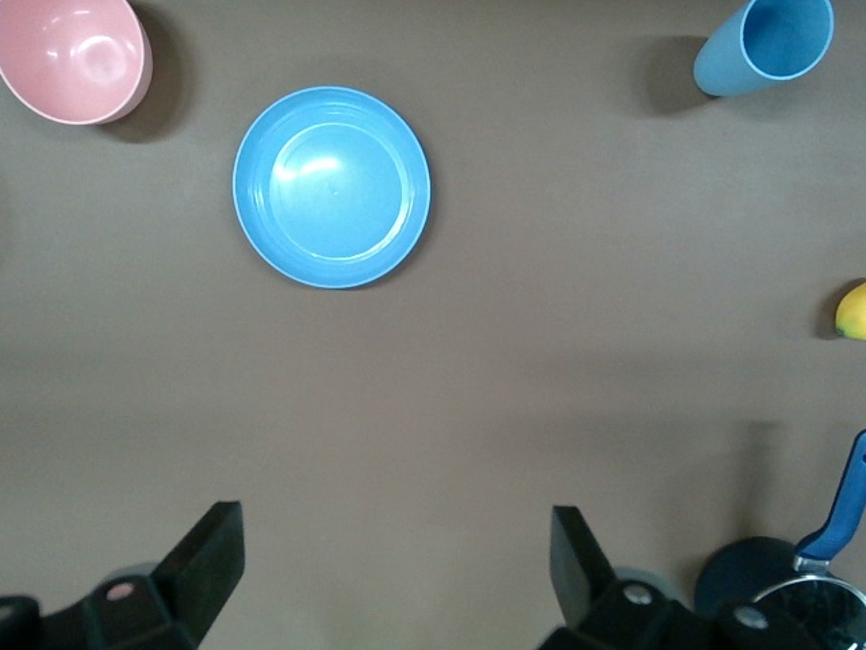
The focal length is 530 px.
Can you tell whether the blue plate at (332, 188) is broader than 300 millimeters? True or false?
False.

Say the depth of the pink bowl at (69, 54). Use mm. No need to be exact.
516

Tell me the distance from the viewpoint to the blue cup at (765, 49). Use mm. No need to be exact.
504

